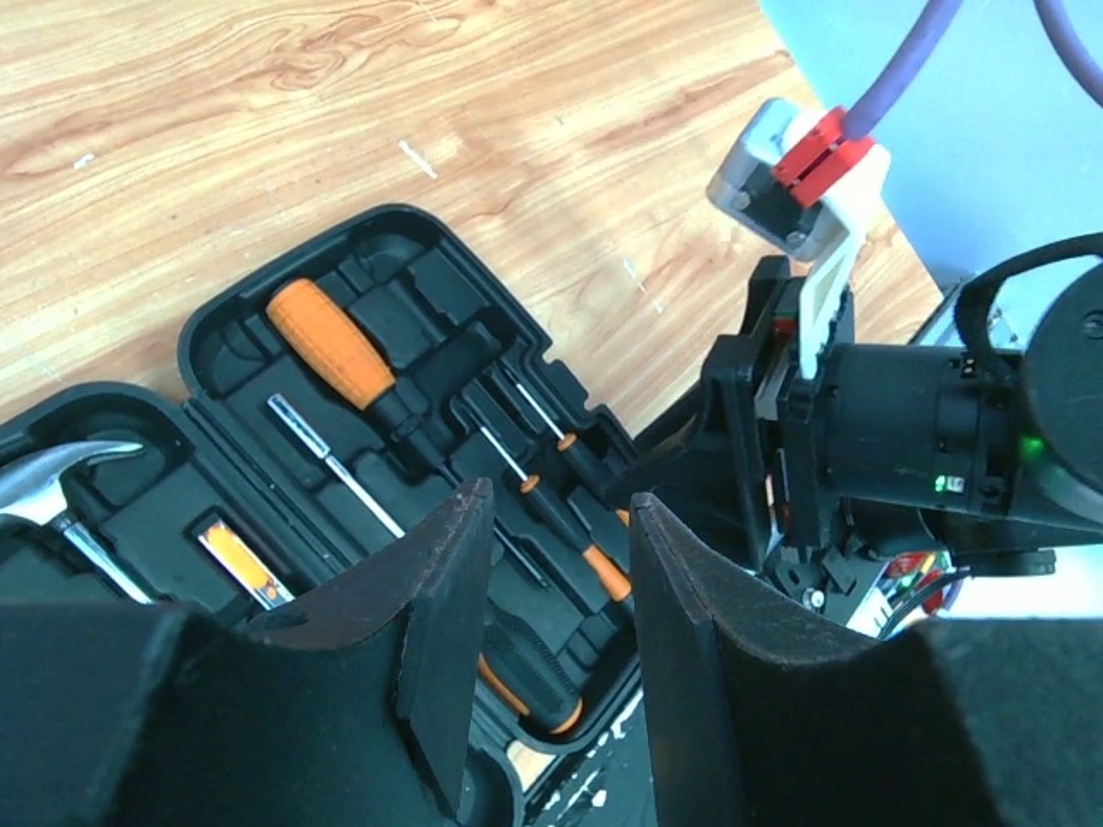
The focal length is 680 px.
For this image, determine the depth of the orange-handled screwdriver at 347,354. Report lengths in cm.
Estimated at 29.7 cm.
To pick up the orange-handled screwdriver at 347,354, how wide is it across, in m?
Approximately 0.023 m.
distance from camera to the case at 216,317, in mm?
It's roughly 279 mm from the lens.
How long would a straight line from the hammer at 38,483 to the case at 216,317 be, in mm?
I'd say 88 mm.
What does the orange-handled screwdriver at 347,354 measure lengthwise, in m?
Probably 0.104 m.
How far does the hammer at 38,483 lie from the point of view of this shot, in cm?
Maybe 23.9 cm.
